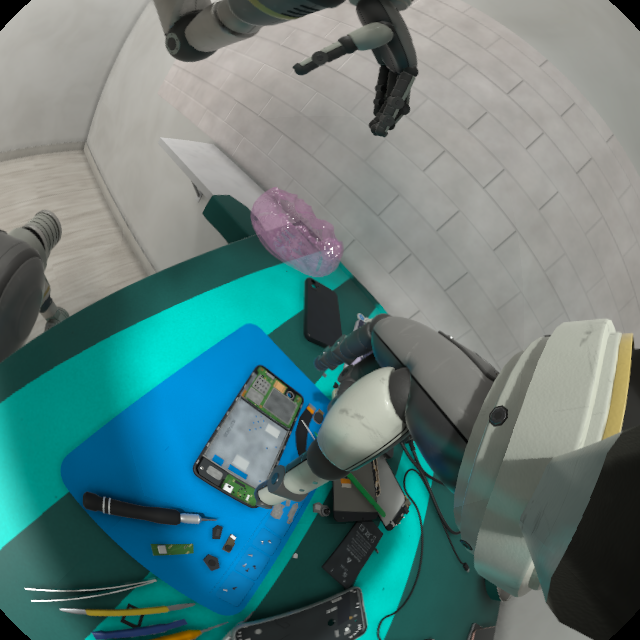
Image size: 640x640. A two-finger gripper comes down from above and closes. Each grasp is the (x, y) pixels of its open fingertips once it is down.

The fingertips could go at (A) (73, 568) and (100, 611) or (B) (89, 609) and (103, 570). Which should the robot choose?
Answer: A

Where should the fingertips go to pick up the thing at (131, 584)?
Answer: [[81, 573], [98, 607]]

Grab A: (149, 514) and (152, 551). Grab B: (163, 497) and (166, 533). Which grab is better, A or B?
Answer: B

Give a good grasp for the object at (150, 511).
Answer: [[148, 492], [148, 533]]

